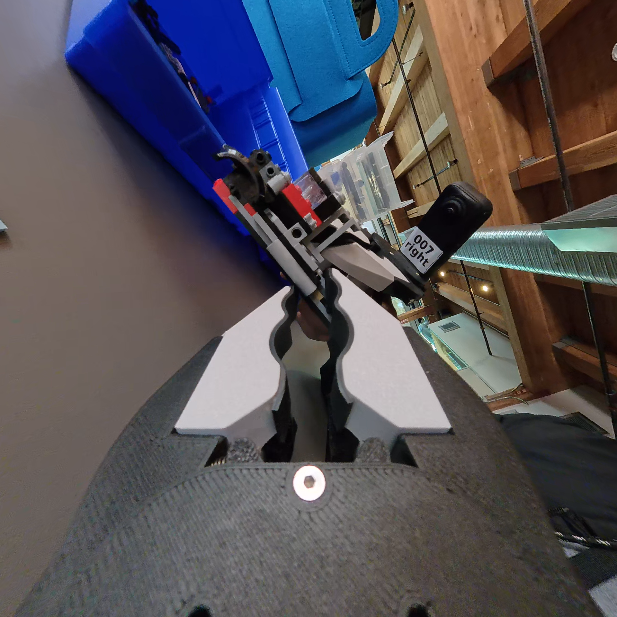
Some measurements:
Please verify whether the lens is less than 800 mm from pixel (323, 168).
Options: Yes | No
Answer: No
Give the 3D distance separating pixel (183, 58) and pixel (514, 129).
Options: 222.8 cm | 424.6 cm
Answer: 424.6 cm
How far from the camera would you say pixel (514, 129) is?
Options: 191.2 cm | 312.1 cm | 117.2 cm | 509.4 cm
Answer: 312.1 cm
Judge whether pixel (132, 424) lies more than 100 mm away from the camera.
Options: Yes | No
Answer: No
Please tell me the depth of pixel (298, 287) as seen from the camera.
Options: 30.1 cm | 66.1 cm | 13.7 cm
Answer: 13.7 cm
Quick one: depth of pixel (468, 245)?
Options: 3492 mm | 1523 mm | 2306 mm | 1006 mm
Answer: 3492 mm
